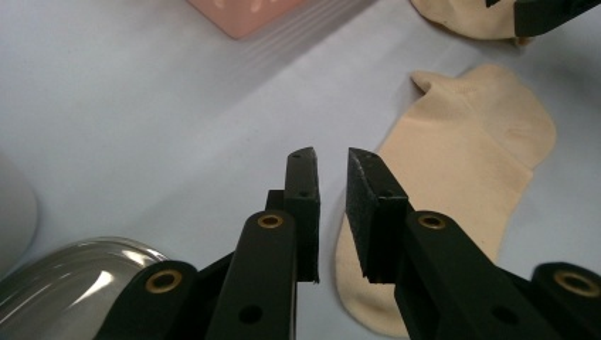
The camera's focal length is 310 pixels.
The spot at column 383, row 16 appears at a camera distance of 8.7 in.
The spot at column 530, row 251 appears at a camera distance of 6.6 in.
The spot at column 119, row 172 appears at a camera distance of 5.4 in.
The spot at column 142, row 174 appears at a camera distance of 5.4 in.
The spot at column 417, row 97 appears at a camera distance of 7.7 in.
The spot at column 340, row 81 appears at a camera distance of 7.3 in.
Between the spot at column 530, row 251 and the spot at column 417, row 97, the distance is 4.3 in.
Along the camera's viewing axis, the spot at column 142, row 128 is 5.8 in out.
